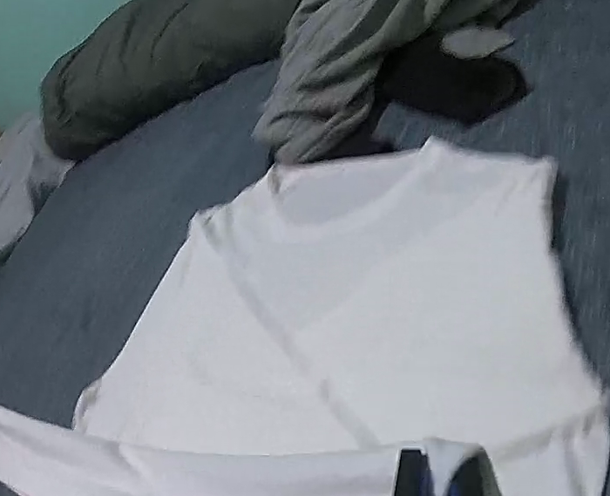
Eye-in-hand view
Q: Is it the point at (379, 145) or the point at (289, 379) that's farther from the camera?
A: point at (379, 145)
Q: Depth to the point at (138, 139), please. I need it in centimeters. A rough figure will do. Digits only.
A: 113
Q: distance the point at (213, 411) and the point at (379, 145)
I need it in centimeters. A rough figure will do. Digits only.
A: 31
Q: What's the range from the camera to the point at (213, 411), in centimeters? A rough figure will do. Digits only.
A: 42
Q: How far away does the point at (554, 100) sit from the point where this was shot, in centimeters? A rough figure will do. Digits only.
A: 46
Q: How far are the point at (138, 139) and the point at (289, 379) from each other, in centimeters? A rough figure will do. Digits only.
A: 88
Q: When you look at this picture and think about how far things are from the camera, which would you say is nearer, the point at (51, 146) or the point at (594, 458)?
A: point at (594, 458)
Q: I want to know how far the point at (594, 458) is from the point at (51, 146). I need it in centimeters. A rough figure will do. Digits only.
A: 139
